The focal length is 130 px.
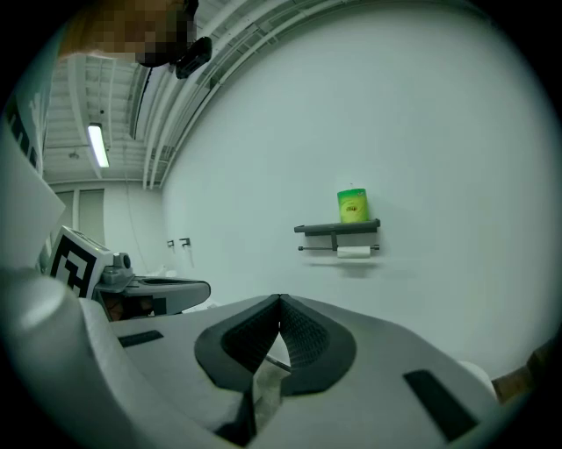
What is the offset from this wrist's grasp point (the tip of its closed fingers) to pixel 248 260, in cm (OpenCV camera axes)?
(-19.5, 16.2, 69.6)

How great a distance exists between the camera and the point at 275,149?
0.624 metres

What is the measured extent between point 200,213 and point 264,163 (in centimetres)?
91.1

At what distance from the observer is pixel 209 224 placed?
1092mm

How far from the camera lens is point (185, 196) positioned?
4.872 ft

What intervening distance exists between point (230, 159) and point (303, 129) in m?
0.569

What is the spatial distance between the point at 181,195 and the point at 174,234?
2.965ft

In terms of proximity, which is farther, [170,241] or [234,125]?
[170,241]

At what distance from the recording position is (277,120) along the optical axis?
1.967 feet

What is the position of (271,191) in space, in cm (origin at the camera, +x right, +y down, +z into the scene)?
(-4.8, -17.3, 65.7)

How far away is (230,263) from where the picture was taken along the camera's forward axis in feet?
3.071

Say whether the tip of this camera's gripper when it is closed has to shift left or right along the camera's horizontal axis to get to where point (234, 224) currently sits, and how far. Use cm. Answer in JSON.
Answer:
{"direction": "left", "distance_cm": 31.2}

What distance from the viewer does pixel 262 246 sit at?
0.720 meters

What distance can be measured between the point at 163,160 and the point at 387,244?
3.412m

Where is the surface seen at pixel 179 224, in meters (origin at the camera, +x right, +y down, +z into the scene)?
(-1.560, -0.012, 1.747)

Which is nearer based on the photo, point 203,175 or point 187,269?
point 203,175

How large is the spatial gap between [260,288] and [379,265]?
2.127 feet

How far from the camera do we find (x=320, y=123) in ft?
1.567

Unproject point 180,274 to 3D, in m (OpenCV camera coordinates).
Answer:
(-1.924, 0.942, 2.091)

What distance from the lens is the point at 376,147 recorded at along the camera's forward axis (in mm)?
370

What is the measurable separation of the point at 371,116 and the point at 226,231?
1038 millimetres

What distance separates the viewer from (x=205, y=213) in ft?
3.722

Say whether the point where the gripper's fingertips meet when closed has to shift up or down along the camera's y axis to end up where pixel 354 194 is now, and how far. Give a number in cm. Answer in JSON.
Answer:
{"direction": "up", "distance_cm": 14.8}

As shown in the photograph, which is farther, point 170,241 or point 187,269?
point 170,241

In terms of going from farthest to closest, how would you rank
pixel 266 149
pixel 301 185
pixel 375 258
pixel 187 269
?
1. pixel 187 269
2. pixel 266 149
3. pixel 301 185
4. pixel 375 258

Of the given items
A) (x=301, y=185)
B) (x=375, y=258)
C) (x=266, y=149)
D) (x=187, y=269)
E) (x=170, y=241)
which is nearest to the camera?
(x=375, y=258)

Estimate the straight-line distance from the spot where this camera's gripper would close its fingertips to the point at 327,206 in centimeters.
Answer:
45.6
